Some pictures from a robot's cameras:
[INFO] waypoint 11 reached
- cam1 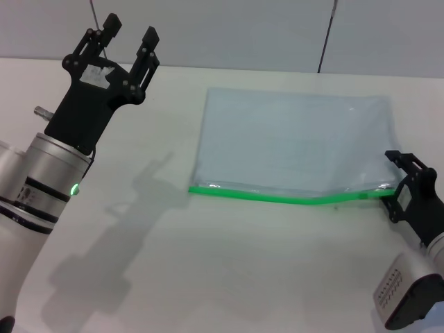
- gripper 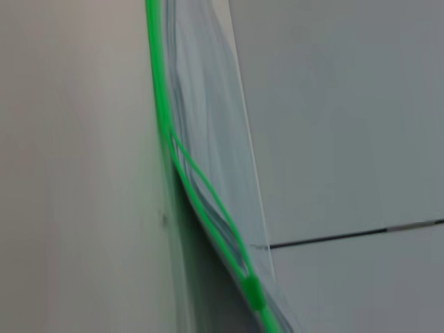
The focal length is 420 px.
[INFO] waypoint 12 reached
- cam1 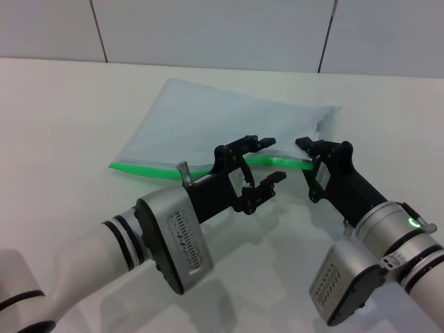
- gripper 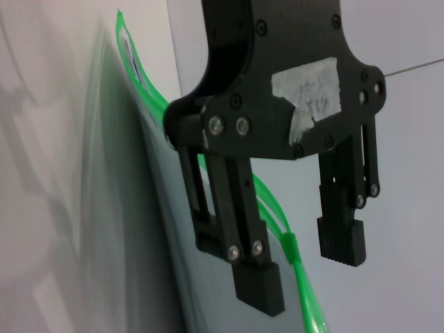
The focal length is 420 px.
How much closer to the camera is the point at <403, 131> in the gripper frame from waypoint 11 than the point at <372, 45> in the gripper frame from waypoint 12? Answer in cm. 8.6 cm
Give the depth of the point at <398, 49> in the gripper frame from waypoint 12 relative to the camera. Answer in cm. ~48.1 cm
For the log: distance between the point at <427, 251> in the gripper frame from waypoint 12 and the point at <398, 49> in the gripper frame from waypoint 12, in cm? ~22.5 cm
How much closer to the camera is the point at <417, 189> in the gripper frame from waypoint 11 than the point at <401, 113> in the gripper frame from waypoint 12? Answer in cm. 7.0 cm
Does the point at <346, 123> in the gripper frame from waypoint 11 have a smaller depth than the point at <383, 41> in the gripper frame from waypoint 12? Yes
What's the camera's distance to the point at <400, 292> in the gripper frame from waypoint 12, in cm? ~43.2 cm
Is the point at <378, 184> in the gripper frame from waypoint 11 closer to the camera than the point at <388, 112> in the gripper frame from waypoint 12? Yes
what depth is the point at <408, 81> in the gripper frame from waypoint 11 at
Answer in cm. ~41.5 cm
